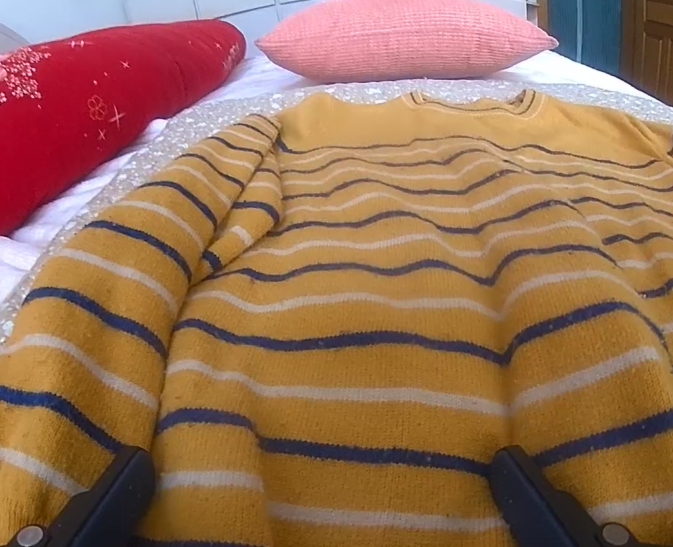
Can you tell how far point (49, 302) is from the camera in inches? Leave out the unit.

4.4

Tell me how far into the scene the pink pillow located at (405, 35) sits, measured from the camera. Measure in inches. Leave out the unit.

18.9

Looking at this photo, is the yellow sweater located at (392, 313) or point (383, 73) farther from where the picture was taken?

point (383, 73)

Depth estimate for point (447, 8), please. Measure in inches. Leave out the unit.

18.5

Compute the depth of point (396, 240) in camera coordinates. Measure in inches. Leave out the unit.

6.8

How far is point (463, 370) from where the picture was taken in inches? Leave out the unit.

4.6

how far the pink pillow located at (405, 35) from point (396, 240)
Measure in inches. Leave out the unit.

17.7

